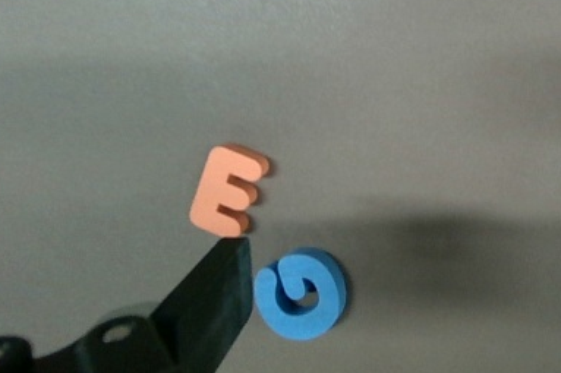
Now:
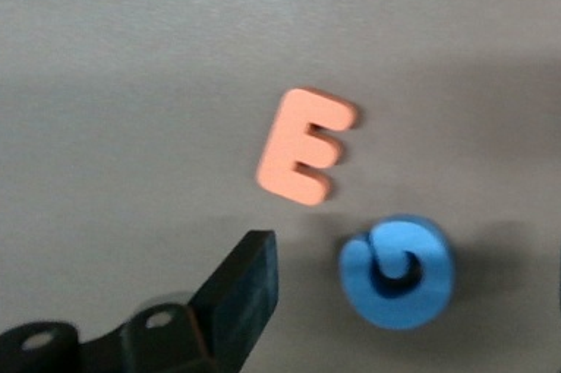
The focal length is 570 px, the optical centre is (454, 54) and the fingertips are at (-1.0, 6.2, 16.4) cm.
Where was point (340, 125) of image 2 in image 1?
[255, 175]
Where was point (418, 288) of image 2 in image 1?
[314, 308]
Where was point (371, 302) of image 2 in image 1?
[277, 317]
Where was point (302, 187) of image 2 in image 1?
[225, 225]
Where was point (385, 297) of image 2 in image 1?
[289, 314]
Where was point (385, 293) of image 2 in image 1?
[289, 310]
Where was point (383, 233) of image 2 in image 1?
[286, 263]
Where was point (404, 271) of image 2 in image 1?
[303, 294]
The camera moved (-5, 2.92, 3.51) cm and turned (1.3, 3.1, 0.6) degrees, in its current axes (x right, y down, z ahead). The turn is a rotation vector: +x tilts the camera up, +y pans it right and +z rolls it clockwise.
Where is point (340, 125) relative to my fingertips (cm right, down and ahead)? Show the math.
In image 1: (255, 175)
Lens distortion: small
With the camera's turn undone = (255, 175) rotated by (-1.3, -3.1, -0.6) degrees = (220, 194)
Shift in x = 220 − 340 = -120 px
Pixels from centre = 220 − 454 = -234 px
Depth = (focal length × move right − pixels from centre × move ahead) ÷ shift = (570 × (-5) − (-234) × 3.51) ÷ (-120) = (-2850 − (-821.34)) ÷ (-120) = -2028.66 ÷ (-120) = 16.9 cm
Right of the camera = (x − centre x) × depth ÷ focal length = (340 − 454) × 16.9 ÷ 570 = -3.4 cm
Down from the camera = (y − centre y) × depth ÷ focal length = (125 − 54) × 16.9 ÷ 570 = 2.1 cm
Offset = (right, down, depth) − fingertips = (-3.4, 2.1, 16.9) − (-1.0, 6.2, 16.4) = (-2.4, -4.1, 0.5) cm
Between the fingers? no
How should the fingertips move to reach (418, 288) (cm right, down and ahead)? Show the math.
In image 1: (314, 308)
Lens distortion: small
With the camera's turn undone = (314, 308) rotated by (-1.3, -3.1, -0.6) degrees = (282, 329)
Shift in x = 282 − 418 = -136 px
Pixels from centre = 282 − 454 = -172 px
Depth = (focal length × move right − pixels from centre × move ahead) ÷ shift = (570 × (-5) − (-172) × 3.51) ÷ (-136) = (-2850 − (-603.72)) ÷ (-136) = -2246.28 ÷ (-136) = 16.5 cm
Right of the camera = (x − centre x) × depth ÷ focal length = (418 − 454) × 16.5 ÷ 570 = -1.0 cm
Down from the camera = (y − centre y) × depth ÷ focal length = (288 − 54) × 16.5 ÷ 570 = 6.8 cm
Offset = (right, down, depth) − fingertips = (-1.0, 6.8, 16.5) − (-1.0, 6.2, 16.4) = (0.0, 0.6, 0.1) cm
Between the fingers? yes
